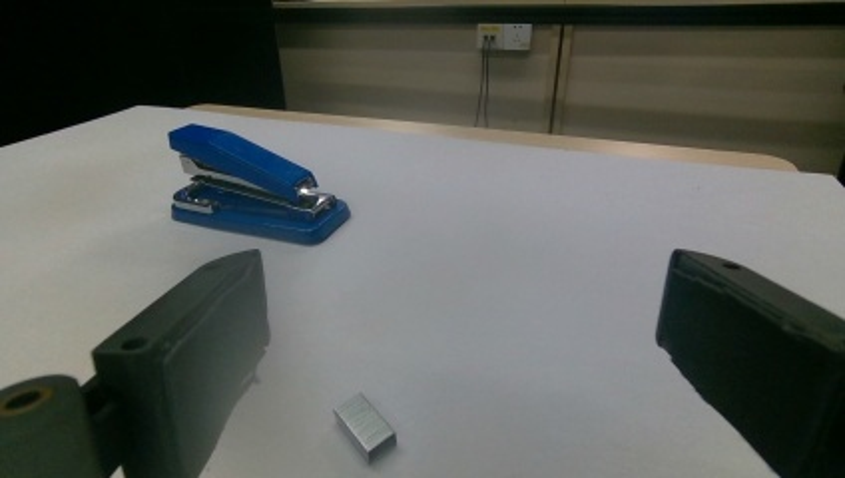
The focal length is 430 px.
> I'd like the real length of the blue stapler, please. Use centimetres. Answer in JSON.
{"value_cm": 12}
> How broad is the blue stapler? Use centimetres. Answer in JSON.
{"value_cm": 6}
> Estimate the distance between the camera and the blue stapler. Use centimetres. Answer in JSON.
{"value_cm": 30}
